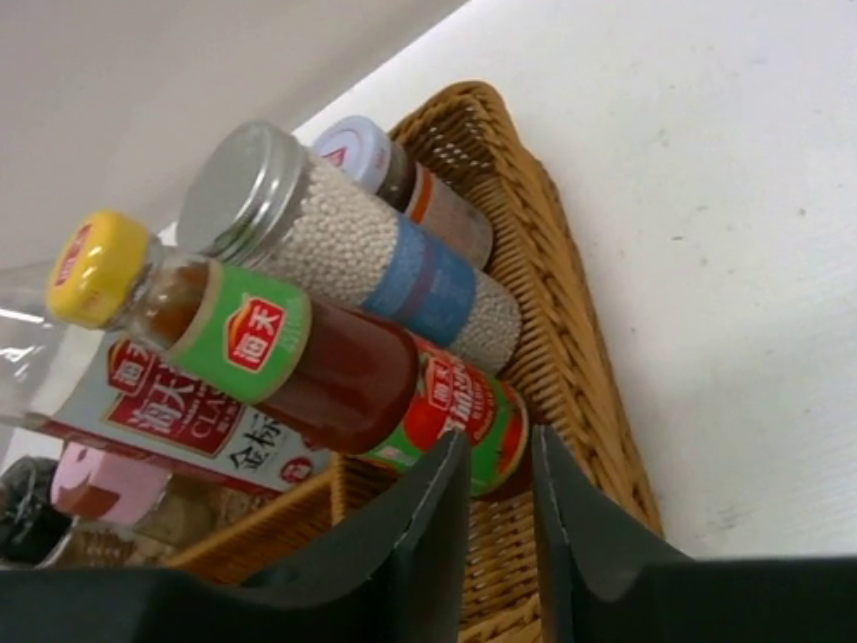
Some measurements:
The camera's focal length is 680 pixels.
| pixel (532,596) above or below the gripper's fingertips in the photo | below |
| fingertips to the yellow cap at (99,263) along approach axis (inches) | 2.0 |
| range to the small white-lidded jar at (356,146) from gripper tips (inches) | 8.5 |
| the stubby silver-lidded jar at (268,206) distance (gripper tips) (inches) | 5.4 |
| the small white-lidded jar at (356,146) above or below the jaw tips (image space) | above |
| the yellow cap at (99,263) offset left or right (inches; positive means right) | -4.2 |
